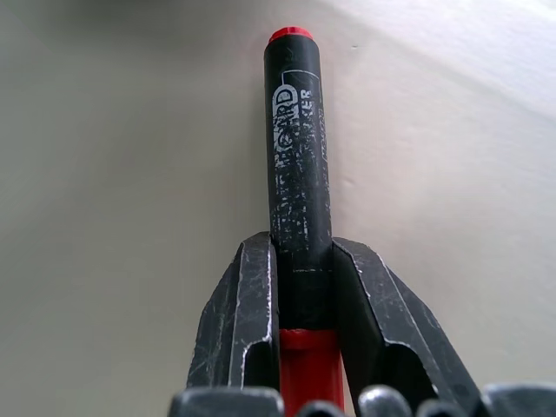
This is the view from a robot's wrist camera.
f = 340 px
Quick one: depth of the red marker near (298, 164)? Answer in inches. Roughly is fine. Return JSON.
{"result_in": 4}

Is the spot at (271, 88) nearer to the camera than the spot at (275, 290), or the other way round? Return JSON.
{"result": "spot at (275, 290)"}

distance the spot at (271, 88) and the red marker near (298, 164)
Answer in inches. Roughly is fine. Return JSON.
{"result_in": 1}

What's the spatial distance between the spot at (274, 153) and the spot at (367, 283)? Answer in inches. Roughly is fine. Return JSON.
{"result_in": 2}

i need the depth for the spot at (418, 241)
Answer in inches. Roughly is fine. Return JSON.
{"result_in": 4}

